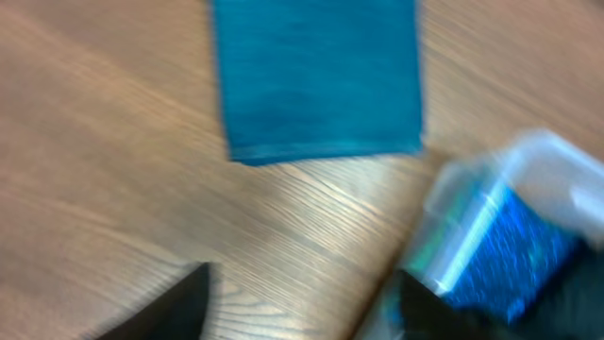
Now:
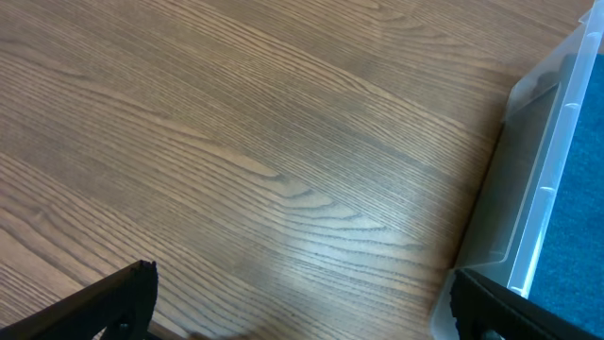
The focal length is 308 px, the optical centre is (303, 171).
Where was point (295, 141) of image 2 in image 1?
[205, 228]
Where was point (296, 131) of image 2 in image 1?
[207, 218]
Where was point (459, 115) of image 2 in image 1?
[378, 200]
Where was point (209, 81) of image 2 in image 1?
[116, 161]
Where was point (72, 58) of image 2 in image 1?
out of view
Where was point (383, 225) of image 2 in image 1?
[285, 311]
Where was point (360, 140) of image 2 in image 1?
[272, 228]
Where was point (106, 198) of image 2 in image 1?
[19, 286]
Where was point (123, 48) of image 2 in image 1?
[16, 118]
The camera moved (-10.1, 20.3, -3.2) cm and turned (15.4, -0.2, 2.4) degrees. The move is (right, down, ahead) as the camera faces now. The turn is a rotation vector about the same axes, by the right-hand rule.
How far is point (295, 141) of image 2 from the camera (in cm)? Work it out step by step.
Match in image 1: (205, 228)
Lens distortion: small
Corrected for the turn = (205, 228) rotated by (-15.4, 0.2, -2.4) degrees = (202, 325)
Disparity in y = 325 - 141 = 184 px
Pixels from centre = 325 - 171 = 154 px
Depth = (focal length * move down - pixels from centre * move ahead) / disparity = (308 * 20.3 - 154 * (-3.2)) / 184 = (6252.4 - (-492.8)) / 184 = 6745.2 / 184 = 36.7 cm
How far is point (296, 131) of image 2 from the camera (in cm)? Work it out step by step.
Match in image 1: (207, 218)
Lens distortion: small
Corrected for the turn = (207, 218) rotated by (-15.4, 0.2, -2.4) degrees = (204, 313)
Disparity in y = 313 - 131 = 182 px
Pixels from centre = 313 - 171 = 142 px
Depth = (focal length * move down - pixels from centre * move ahead) / disparity = (308 * 20.3 - 142 * (-3.2)) / 182 = (6252.4 - (-454.4)) / 182 = 6706.8 / 182 = 36.9 cm
